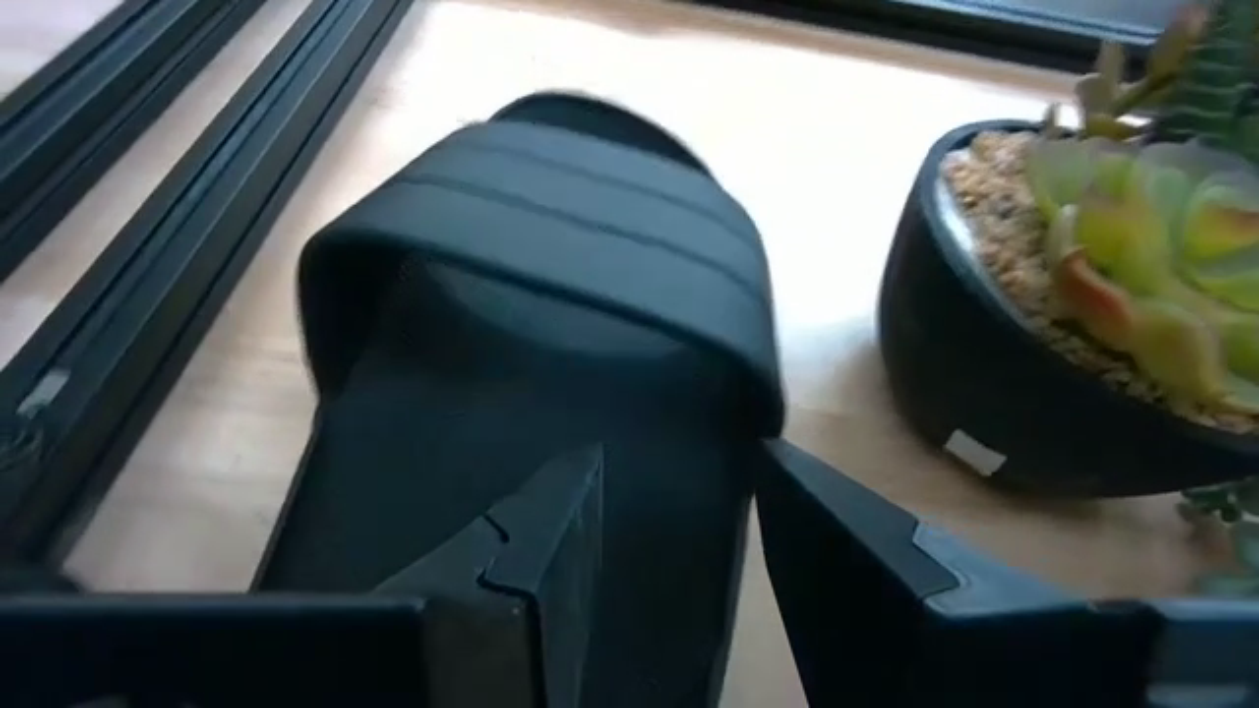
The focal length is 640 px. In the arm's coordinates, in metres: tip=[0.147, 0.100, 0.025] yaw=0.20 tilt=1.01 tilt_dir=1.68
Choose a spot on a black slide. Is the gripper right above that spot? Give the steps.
Black slide: at (536, 284)
Where the gripper would land: (672, 514)
Offset right in the picture: about -0.029 m
Offset up in the picture: about 0.023 m
Picture right, in the arm's axes = (cos(yaw), sin(yaw)) = (cos(0.20), sin(0.20)) = (0.980, 0.199)
Picture up, in the arm's axes = (-sin(yaw), cos(yaw)) = (-0.199, 0.980)
Move = offset right * picture right + offset up * picture up = -0.029 * (0.980, 0.199) + 0.023 * (-0.199, 0.980) = (-0.033, 0.017) m
Target = tip + move = (0.147, 0.100) + (-0.033, 0.017) = (0.114, 0.117) m
Distance to move = sqrt((-0.033)^2 + 0.017^2) = 0.037 m
Lined up (within 0.02 m)? 0.037 >= 0.02, so no
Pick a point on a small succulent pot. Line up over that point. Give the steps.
Small succulent pot: at (1025, 392)
Where the gripper would land: (672, 514)
Offset right in the picture: about 0.072 m
Offset up in the picture: about 0.022 m
Picture right, in the arm's axes = (cos(yaw), sin(yaw)) = (cos(0.20), sin(0.20)) = (0.980, 0.199)
Picture up, in the arm's axes = (-sin(yaw), cos(yaw)) = (-0.199, 0.980)
Move = offset right * picture right + offset up * picture up = 0.072 * (0.980, 0.199) + 0.022 * (-0.199, 0.980) = (0.066, 0.036) m
Target = tip + move = (0.147, 0.100) + (0.066, 0.036) = (0.213, 0.136) m
Distance to move = sqrt(0.066^2 + 0.036^2) = 0.075 m
Lined up before the move (within 0.02 m)? 0.075 >= 0.02, so no
